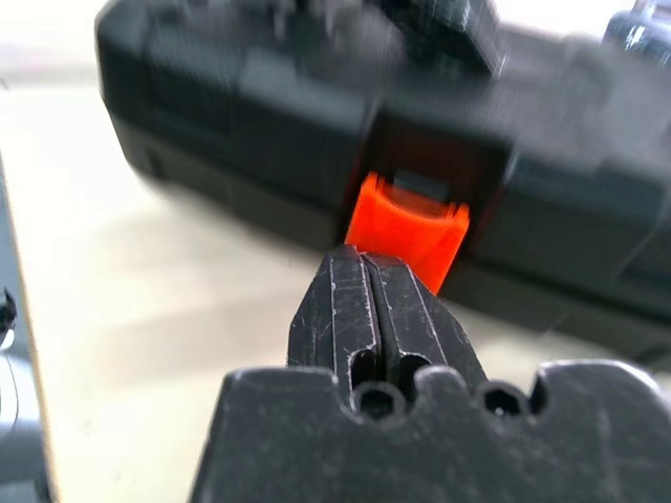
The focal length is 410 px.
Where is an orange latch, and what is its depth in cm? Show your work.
Position in the image: (408, 230)
Endpoints: (353, 215), (457, 252)
Size in the image = sqrt((457 - 353)**2 + (252 - 215)**2) = 110 px
Physical size ~ 2.9 cm
Depth = focal length * physical size / size in the image = 410 * 2.9 / 110 = 10.8 cm
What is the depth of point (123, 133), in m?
0.137
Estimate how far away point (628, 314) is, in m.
0.114
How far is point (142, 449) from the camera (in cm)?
9.9
